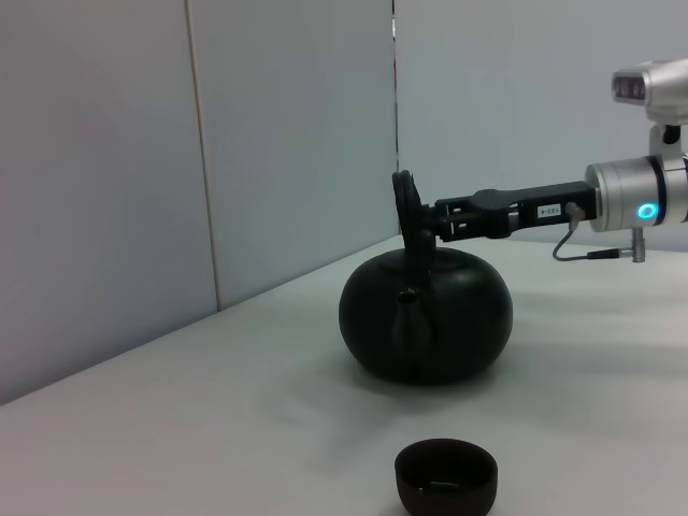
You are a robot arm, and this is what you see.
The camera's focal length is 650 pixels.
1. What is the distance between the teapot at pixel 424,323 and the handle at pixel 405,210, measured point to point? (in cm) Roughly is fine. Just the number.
8
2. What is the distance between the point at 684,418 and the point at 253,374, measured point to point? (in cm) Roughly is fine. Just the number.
31
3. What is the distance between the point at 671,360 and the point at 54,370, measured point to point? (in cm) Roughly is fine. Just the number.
49
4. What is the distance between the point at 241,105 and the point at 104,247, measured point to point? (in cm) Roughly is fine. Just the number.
22
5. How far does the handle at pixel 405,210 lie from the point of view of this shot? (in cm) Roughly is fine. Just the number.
47
